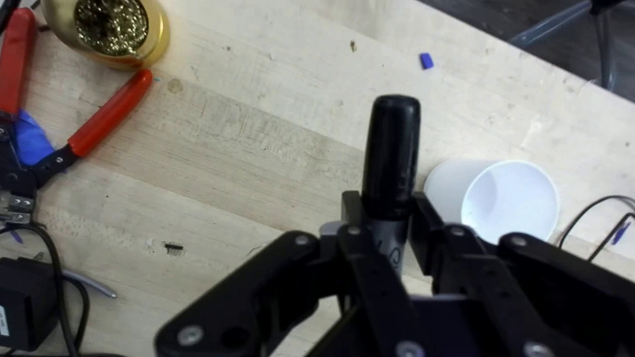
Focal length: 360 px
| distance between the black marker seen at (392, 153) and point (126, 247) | 27 centimetres |
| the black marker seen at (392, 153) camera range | 15 centimetres |
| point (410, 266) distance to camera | 34 centimetres |
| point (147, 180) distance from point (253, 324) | 26 centimetres |
